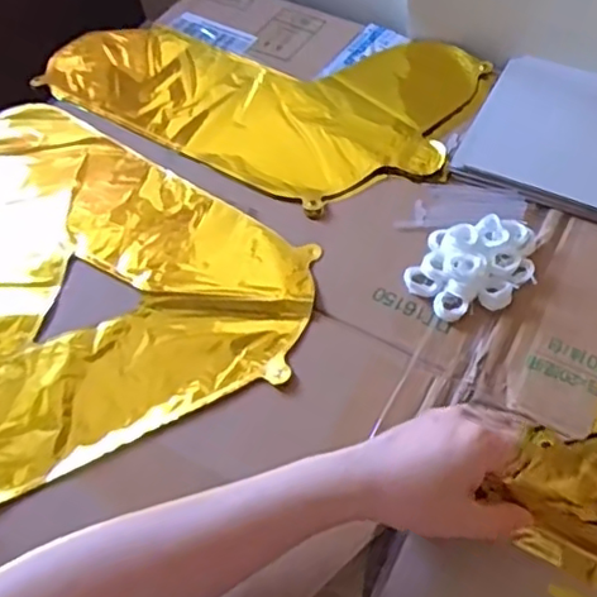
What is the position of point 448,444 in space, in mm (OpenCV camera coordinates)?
(85, 78, 399)

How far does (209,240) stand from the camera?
58.6 centimetres

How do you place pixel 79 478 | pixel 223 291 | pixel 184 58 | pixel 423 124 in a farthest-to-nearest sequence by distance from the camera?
pixel 184 58
pixel 423 124
pixel 223 291
pixel 79 478

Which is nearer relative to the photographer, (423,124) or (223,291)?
(223,291)

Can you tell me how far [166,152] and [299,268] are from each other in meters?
0.187

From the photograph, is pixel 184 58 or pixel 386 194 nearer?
pixel 386 194

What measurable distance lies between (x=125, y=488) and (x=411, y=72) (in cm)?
44.8

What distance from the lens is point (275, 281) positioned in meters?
0.556

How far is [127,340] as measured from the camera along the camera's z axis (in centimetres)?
55.0

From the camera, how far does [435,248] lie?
54.4cm

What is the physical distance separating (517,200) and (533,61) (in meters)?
0.182

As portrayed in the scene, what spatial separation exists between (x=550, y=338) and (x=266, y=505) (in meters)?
0.240

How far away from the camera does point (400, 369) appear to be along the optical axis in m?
0.507

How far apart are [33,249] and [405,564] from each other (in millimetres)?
379

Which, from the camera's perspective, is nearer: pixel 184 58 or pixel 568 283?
pixel 568 283

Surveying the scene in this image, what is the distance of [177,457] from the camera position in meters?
0.506

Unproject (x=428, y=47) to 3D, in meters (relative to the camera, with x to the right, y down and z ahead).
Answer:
(0.134, -0.260, 0.692)

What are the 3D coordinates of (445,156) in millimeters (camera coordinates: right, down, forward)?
(129, -124, 593)

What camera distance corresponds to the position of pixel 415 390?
496mm

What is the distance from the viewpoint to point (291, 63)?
2.324 feet

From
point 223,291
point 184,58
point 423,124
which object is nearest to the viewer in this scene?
point 223,291

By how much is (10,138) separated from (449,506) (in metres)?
0.555

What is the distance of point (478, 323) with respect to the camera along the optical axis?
0.515 m
